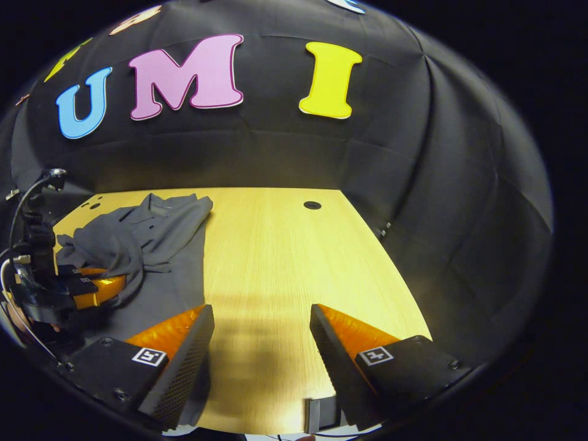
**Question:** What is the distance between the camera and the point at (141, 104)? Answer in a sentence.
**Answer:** The picture puts the point at (141, 104) at a depth of 35.7 centimeters.

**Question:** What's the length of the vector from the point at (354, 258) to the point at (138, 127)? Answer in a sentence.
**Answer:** The 3D distance between the point at (354, 258) and the point at (138, 127) comes to 75.3 centimeters.

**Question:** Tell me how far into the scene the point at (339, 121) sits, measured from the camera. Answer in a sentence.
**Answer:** The distance between the lens and the point at (339, 121) is 52.7 centimeters.

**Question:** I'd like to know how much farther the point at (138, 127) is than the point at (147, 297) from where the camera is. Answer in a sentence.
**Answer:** The difference in camera distance, the point at (138, 127) minus the point at (147, 297), is 17.4 centimeters.

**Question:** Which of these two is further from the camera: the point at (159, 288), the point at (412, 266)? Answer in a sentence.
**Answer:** In terms of distance to the camera, between the point at (159, 288) and the point at (412, 266) the larger belongs to the point at (412, 266).

